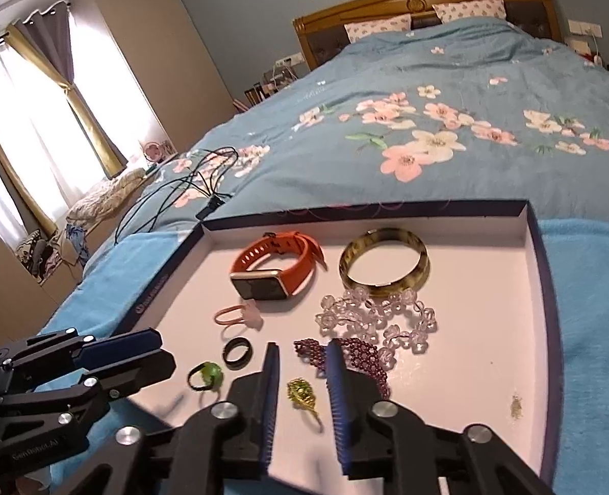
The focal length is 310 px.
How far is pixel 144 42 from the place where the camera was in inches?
74.35

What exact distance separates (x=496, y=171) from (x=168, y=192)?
843 millimetres

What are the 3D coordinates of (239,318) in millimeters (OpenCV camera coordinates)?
(-48, 52, 222)

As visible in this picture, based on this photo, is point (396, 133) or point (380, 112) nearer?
point (396, 133)

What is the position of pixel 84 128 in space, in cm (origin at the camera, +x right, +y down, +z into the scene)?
(-172.4, -99.4, 191.3)

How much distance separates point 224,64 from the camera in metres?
2.464

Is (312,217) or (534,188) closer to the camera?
(312,217)

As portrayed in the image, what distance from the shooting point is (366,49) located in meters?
1.519

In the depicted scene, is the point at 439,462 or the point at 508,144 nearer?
the point at 439,462

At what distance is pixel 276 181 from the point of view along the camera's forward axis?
52.0cm

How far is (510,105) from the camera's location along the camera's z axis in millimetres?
577

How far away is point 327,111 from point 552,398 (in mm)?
753

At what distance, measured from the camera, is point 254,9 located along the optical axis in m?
1.971

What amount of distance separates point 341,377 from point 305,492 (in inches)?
3.23

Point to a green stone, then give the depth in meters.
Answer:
(299, 394), 0.155 meters

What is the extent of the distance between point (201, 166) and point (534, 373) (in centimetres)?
102.1

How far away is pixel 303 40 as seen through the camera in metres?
1.971

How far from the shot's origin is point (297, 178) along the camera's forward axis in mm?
499
